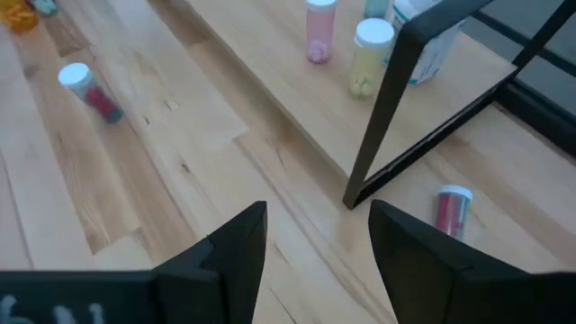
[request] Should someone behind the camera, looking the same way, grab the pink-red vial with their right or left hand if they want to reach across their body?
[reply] Left
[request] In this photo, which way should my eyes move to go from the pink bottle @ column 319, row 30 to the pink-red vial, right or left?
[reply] Right
